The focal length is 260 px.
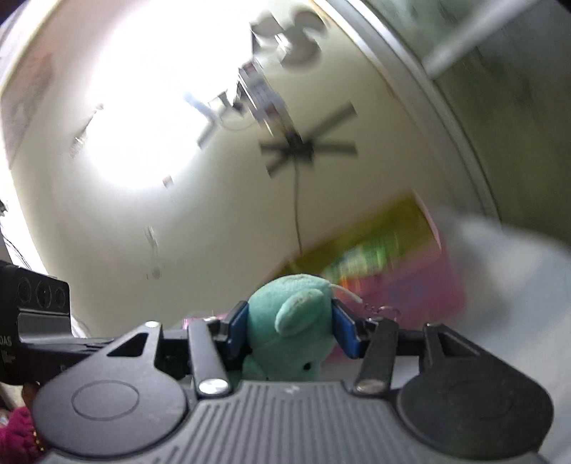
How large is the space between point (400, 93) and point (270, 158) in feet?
1.068

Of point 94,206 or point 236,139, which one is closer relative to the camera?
point 236,139

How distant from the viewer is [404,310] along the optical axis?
222 millimetres

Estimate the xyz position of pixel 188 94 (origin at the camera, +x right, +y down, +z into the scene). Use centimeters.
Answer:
(-22.3, -32.6, 48.3)

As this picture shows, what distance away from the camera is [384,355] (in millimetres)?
70

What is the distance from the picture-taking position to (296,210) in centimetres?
58.8

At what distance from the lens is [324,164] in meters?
0.557

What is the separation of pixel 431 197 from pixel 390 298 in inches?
16.63

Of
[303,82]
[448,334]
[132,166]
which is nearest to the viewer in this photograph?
[448,334]

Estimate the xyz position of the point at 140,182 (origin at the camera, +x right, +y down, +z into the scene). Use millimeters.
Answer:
(-404, -164, 618)

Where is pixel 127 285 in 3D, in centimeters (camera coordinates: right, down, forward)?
(-50.6, 12.7, 70.1)

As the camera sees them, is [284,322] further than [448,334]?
Yes

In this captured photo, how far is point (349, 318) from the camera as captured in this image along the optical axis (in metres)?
0.105

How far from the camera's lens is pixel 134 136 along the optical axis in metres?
0.590

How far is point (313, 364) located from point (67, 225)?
98.5cm

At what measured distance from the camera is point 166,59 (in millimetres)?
524

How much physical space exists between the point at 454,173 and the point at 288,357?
559mm

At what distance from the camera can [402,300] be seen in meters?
0.220

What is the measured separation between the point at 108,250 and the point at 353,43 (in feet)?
2.901

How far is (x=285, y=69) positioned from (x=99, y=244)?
29.04 inches

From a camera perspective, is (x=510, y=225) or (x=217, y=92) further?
(x=217, y=92)

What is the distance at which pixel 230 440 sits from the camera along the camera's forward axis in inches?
1.54

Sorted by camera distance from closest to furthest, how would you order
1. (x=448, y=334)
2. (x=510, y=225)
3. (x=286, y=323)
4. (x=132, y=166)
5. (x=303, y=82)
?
(x=448, y=334)
(x=286, y=323)
(x=510, y=225)
(x=303, y=82)
(x=132, y=166)
